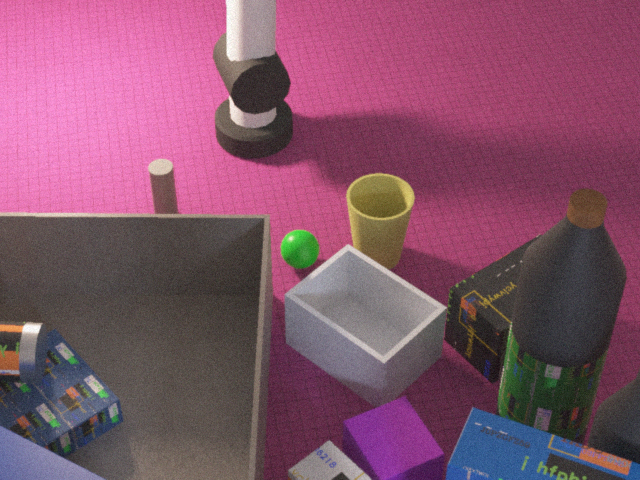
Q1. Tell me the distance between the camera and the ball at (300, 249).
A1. 1.31 metres.

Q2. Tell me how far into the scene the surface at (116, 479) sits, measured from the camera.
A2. 1.14 metres.

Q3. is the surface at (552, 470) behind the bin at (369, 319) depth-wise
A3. No.

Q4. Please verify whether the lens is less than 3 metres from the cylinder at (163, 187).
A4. Yes.

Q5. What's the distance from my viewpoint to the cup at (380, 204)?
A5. 1.34 metres.

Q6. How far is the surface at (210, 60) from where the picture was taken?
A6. 1.61 metres.

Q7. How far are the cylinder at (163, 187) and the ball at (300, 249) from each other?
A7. 0.17 metres.

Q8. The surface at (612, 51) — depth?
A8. 1.63 metres.

